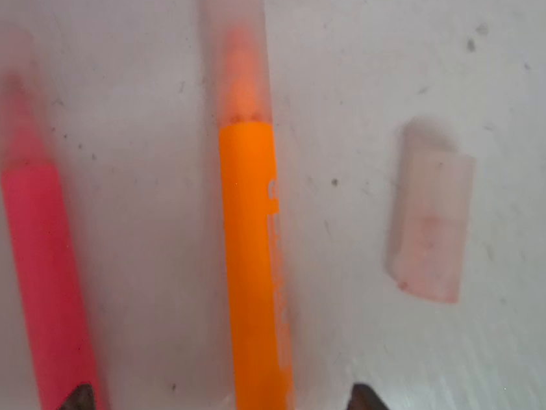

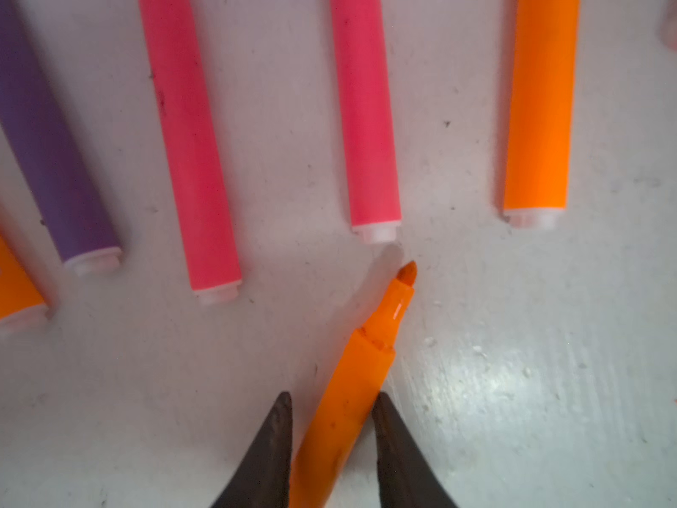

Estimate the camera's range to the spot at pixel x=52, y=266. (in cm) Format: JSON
{"value_cm": 10.1}
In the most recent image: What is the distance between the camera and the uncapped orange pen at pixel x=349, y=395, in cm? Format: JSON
{"value_cm": 8.4}
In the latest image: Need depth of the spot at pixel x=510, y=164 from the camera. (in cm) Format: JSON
{"value_cm": 8.6}
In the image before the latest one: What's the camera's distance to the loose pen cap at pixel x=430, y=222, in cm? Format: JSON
{"value_cm": 12.7}
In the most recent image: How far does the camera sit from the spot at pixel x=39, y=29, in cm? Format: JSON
{"value_cm": 9.4}
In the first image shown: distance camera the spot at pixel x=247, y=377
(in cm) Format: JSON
{"value_cm": 11.5}
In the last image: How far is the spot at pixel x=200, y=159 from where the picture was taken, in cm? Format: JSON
{"value_cm": 8.7}
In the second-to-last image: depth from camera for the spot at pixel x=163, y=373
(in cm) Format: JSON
{"value_cm": 12.4}
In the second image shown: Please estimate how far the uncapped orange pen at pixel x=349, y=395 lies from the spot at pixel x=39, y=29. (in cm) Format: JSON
{"value_cm": 15.3}
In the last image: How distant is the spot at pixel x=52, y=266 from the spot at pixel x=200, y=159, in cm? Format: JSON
{"value_cm": 7.0}
